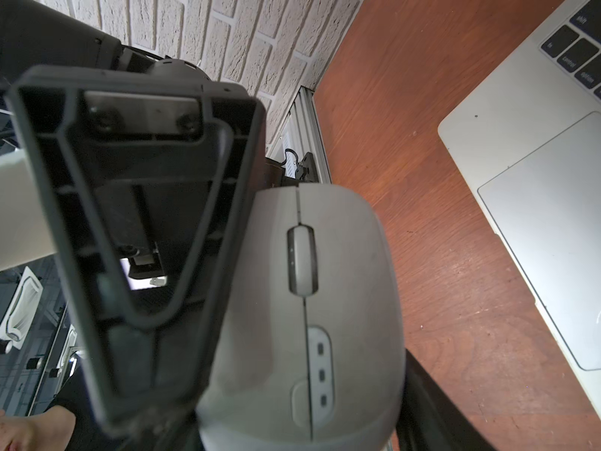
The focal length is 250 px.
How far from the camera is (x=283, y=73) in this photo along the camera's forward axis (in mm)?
603

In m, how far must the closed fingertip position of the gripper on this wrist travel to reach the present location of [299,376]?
0.032

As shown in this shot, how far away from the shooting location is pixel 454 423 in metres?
0.064

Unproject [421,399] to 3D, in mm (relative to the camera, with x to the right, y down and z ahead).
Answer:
(35, 47, 74)

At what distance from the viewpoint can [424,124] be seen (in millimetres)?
287

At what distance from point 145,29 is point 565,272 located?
722 millimetres

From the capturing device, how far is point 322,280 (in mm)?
74

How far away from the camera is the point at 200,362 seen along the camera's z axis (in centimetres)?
5.7

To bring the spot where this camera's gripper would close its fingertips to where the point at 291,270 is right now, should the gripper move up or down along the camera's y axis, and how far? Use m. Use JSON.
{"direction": "up", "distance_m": 0.037}

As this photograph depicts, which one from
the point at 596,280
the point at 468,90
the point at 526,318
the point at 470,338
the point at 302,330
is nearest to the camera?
the point at 302,330

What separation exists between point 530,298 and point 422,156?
16.3 cm

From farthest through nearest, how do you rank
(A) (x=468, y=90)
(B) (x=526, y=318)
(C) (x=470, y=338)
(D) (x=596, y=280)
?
(A) (x=468, y=90) > (C) (x=470, y=338) > (B) (x=526, y=318) > (D) (x=596, y=280)

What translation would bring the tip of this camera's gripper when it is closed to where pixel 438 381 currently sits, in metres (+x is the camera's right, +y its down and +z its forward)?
(0.132, 0.092, 0.150)

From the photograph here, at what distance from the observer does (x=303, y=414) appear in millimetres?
65

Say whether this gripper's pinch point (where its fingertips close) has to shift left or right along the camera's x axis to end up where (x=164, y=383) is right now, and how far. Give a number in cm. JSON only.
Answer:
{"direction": "left", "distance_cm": 3.1}

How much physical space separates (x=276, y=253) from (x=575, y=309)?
213mm

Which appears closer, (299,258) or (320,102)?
(299,258)

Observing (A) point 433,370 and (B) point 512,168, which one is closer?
(B) point 512,168

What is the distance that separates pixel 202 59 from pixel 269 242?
639 millimetres

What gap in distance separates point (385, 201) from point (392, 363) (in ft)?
0.922

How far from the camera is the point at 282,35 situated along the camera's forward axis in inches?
21.12

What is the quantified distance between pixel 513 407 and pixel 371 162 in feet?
0.925

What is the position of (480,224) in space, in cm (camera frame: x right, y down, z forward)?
(16.1, -0.1, 22.3)

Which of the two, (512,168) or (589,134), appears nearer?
(589,134)

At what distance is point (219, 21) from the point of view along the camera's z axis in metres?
0.508

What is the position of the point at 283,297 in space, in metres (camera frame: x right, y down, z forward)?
(-0.005, 0.019, 0.072)

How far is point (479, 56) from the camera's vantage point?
9.35 inches
